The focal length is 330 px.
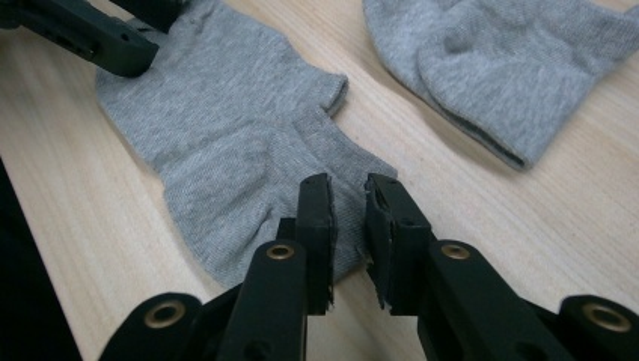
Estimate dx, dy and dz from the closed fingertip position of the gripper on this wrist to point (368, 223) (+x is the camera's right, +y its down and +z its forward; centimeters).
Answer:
(0.4, 0.5, -2.5)

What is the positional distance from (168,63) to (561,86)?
15.9cm

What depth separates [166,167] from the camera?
0.121 metres

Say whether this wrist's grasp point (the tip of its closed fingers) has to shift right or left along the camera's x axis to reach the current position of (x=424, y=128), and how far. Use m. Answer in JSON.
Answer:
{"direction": "right", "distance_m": 0.032}

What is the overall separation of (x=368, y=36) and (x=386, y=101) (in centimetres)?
3.7

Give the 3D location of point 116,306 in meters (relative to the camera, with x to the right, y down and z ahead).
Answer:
(-0.069, 0.043, 0.112)

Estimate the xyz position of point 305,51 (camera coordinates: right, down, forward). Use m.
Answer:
(-0.006, -0.059, 0.149)

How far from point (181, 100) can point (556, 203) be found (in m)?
0.145

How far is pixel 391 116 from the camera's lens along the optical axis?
131 mm

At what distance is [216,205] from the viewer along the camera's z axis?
0.330ft

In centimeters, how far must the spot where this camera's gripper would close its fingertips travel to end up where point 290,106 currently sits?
4.0

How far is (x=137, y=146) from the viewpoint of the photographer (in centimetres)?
13.2

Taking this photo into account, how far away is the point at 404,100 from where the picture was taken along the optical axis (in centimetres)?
13.4

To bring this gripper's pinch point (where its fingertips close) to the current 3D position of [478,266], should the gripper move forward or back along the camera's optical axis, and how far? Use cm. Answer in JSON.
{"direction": "back", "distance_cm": 5.1}

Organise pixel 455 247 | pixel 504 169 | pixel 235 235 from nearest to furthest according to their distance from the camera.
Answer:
1. pixel 455 247
2. pixel 235 235
3. pixel 504 169

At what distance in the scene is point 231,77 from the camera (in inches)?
5.28

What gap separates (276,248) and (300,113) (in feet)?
0.204

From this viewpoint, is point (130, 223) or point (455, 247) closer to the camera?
point (455, 247)

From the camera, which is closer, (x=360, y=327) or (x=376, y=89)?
(x=360, y=327)

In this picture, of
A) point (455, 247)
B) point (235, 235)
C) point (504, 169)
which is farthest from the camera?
point (504, 169)

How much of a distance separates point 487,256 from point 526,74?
0.066m

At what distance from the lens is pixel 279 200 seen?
0.333ft

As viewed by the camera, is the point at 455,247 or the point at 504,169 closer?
the point at 455,247

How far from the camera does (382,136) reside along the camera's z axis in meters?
0.128

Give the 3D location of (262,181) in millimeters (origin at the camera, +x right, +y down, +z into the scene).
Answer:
(-18, 0, 104)

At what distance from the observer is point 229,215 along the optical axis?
10.1 centimetres

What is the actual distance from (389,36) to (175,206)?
4.15 inches
